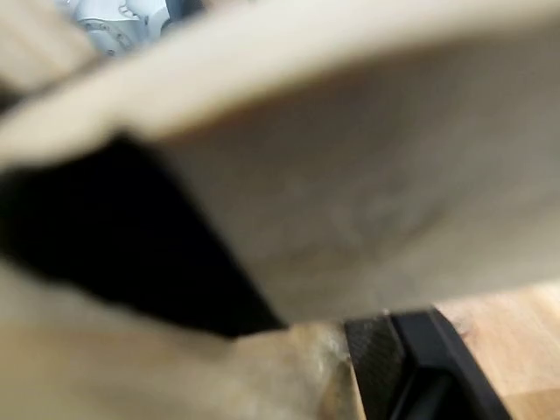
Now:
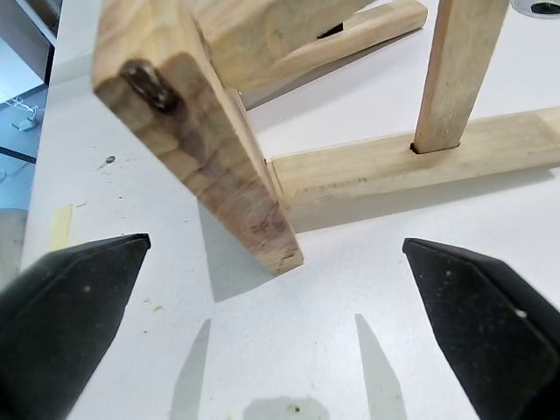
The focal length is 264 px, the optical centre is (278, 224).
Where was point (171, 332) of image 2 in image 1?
out of view
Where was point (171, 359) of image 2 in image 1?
out of view
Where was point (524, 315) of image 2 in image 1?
on the gripper
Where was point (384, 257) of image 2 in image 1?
out of view
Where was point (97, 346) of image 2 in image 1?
on the gripper
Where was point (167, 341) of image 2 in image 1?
out of view
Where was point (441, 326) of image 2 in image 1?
on the gripper
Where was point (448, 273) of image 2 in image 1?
on the gripper
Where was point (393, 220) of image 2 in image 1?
out of view
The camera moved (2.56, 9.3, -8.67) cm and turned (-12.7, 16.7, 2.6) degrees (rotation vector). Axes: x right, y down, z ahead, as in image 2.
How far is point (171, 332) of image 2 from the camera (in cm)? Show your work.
Match in image 1: out of view, so can't triangulate
Estimated depth ≈ 16.0 cm
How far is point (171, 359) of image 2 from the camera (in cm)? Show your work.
Match in image 1: out of view, so can't triangulate
Estimated depth ≈ 15.3 cm
